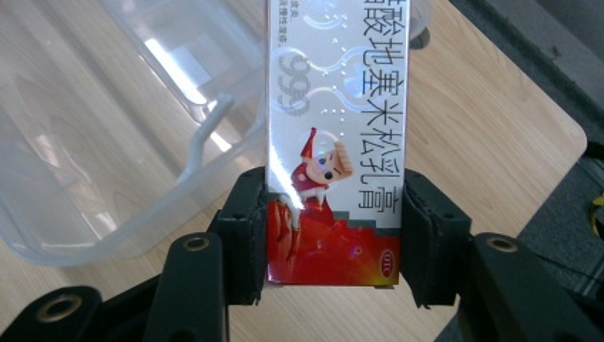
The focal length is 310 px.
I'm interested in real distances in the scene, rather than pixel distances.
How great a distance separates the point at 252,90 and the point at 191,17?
113mm

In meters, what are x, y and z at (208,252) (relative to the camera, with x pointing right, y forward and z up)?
(-0.019, 0.065, -0.017)

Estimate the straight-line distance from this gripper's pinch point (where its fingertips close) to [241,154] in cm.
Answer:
21.3

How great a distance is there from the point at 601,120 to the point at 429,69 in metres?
1.26

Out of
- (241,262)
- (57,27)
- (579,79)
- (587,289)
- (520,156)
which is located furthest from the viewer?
(579,79)

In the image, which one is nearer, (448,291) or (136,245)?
(448,291)

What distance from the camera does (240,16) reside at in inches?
14.10

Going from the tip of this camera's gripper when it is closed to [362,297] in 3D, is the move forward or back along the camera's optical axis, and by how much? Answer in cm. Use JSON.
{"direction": "forward", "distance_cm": 17.7}

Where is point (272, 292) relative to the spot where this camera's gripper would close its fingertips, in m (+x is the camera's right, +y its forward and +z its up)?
(-0.035, 0.168, -0.104)

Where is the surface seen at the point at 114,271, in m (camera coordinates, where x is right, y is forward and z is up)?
(-0.161, 0.265, -0.087)

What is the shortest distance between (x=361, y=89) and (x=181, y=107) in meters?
0.28

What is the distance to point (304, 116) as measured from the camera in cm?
8.3

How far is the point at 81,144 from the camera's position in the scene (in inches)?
11.48

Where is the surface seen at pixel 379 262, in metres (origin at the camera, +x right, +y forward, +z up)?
(0.022, 0.085, -0.025)

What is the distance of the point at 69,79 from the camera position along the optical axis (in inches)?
12.11

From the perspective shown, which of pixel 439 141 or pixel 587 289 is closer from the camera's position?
pixel 439 141

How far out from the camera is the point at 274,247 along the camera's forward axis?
85 millimetres

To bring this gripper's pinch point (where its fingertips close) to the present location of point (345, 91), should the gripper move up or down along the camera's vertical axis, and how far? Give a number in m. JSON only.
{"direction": "up", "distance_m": 0.028}

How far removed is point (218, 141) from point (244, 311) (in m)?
0.16

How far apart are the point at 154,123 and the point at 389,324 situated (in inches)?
11.73

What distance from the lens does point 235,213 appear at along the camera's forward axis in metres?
0.07

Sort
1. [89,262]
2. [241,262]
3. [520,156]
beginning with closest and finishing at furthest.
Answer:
[241,262] < [89,262] < [520,156]

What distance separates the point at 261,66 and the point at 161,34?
114mm

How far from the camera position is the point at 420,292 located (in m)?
0.07

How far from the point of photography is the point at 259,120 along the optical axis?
32.6cm

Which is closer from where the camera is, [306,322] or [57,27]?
[306,322]

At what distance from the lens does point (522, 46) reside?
1.22 meters
